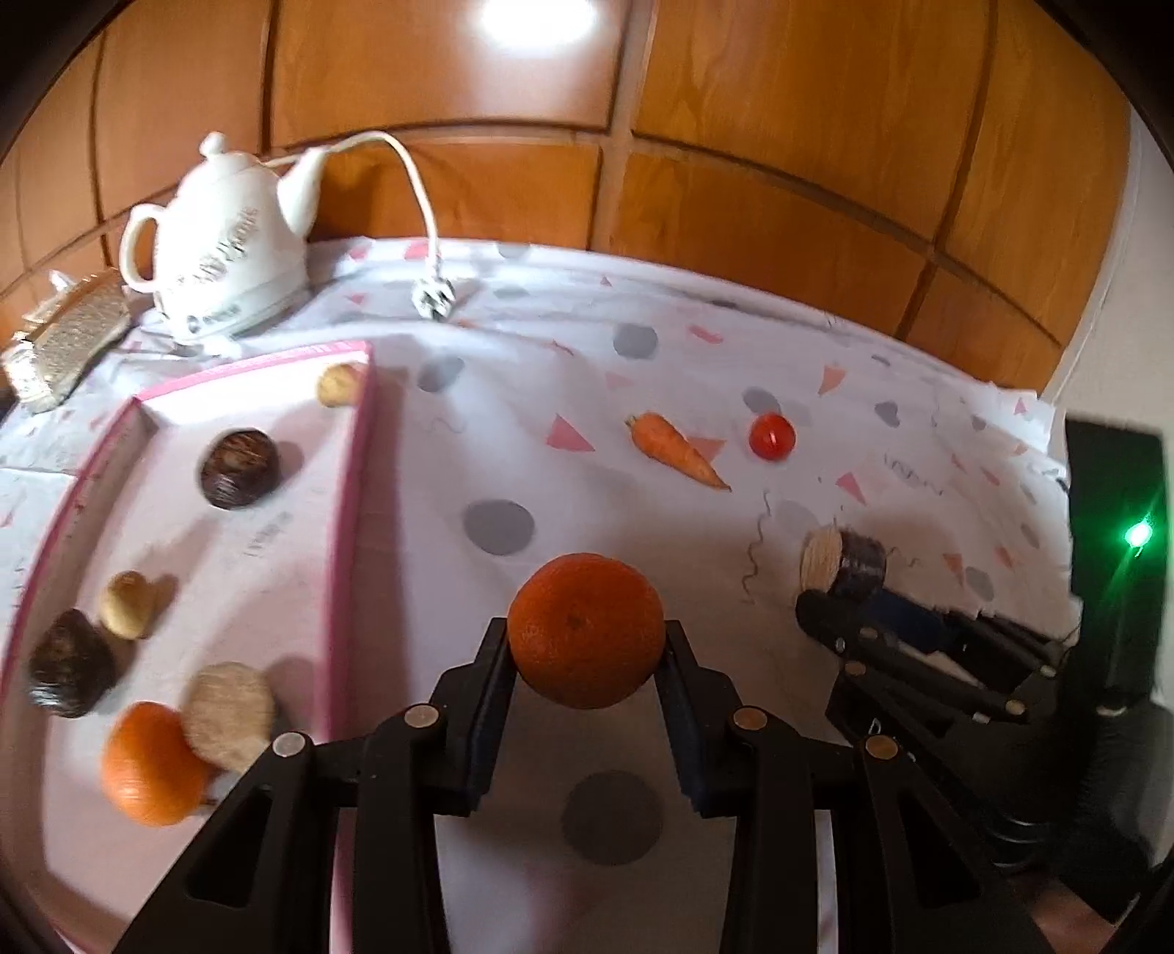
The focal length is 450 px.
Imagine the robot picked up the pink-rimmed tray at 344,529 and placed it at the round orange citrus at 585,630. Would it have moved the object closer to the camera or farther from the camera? closer
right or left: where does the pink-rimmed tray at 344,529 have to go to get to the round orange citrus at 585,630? right
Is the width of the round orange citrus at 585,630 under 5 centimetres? yes
